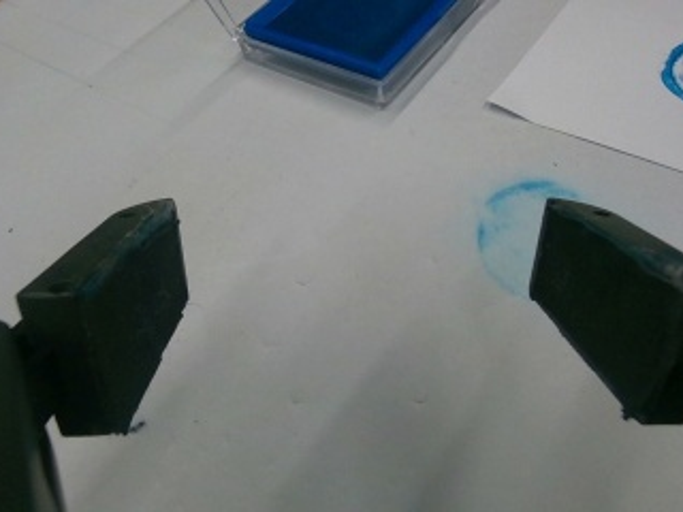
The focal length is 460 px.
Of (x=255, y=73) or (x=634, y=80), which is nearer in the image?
(x=634, y=80)

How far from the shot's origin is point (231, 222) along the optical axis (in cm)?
18.2

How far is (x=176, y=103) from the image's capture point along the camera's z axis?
0.23 metres

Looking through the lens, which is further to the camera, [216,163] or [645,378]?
[216,163]

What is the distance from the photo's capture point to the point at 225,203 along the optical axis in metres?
0.19

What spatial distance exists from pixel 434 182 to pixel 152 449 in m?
0.13

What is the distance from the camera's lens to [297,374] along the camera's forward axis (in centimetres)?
14.6

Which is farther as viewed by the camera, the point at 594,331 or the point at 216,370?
the point at 216,370

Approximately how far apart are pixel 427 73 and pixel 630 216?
0.342 feet

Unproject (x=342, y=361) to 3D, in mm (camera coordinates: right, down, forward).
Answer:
(0, 33, 145)

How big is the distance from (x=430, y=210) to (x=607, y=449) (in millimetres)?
91

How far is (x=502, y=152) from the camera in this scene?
0.584 feet

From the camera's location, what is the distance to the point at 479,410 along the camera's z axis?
131 millimetres

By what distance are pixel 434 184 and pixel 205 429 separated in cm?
11.6

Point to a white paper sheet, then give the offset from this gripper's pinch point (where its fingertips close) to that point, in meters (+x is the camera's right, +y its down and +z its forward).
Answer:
(652,97), offset (0.117, -0.057, 0.071)

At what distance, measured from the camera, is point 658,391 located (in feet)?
0.24

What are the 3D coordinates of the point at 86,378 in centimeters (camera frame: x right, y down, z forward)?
(-3.9, 1.9, 7.1)

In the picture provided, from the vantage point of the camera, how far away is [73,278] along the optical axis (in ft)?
0.23
